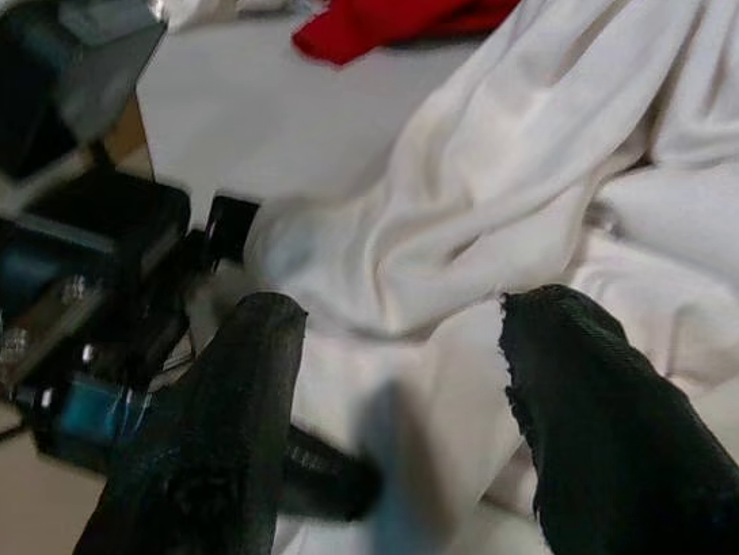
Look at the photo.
distance camera the shirt at (583, 181)
In centimetres, please.
Answer: 17 cm
How far is the surface at (297, 437) located from the shirt at (583, 181) (centimetres)?
Answer: 12 cm
For the surface at (45, 126) and the surface at (373, 288), which is farther from the camera?
Answer: The surface at (373, 288)
What's the z-distance of the surface at (636, 411) from the camera (centimetres)?
Answer: 7 cm
distance from camera to the surface at (60, 129) (centimetres)?
Answer: 12 cm
Please determine whether the surface at (572, 536) is closer to the camera than the surface at (463, 494). Write 1 for yes and 0 for no.
Answer: 1
